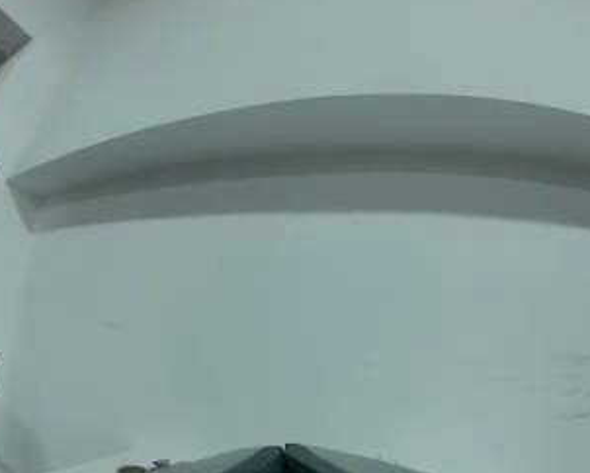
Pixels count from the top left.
Query: the camera and the spot at (147, 343) less than 100 centimetres apart?
Result: yep
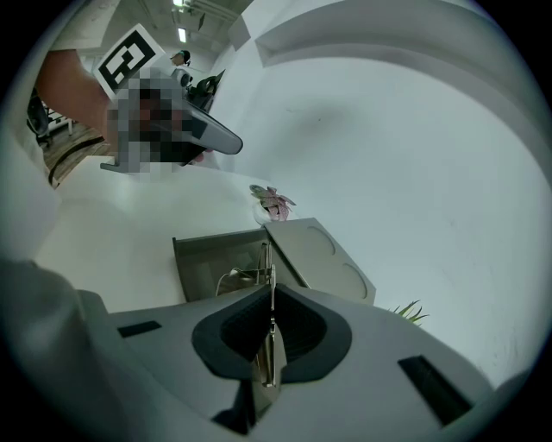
Query: the camera and the spot at (304, 164) less than 68 centimetres apart?
Result: yep
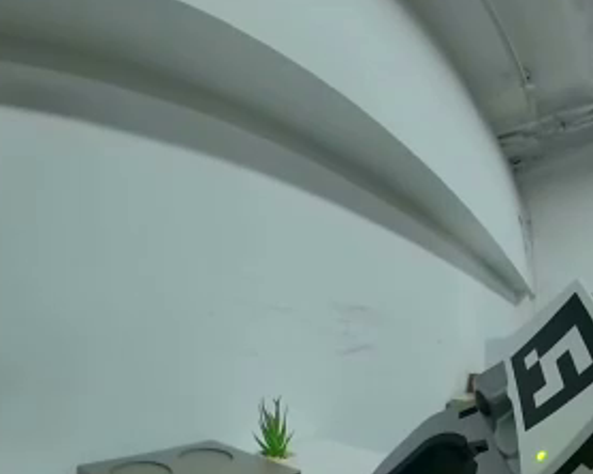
Query: the camera and the spot at (124, 432) less than 20 centimetres apart?
Result: nope
